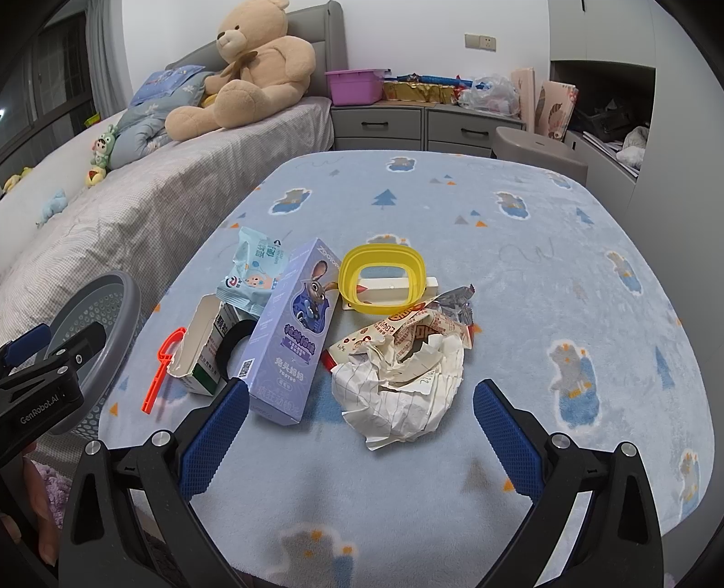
Measured from the camera, the farther of the point at [142, 296] and the point at [579, 241] is the point at [142, 296].
The vector from the point at [532, 334] to the point at [579, 241] has a length of 8.6 inches.
The distance between the lens and the point at [333, 222] is 14.1 inches.
From where the picture was taken, the point at [499, 402] is about 3.5 inches away.
Given the point at [220, 82] and the point at [147, 347], the farther one from the lens is the point at [220, 82].
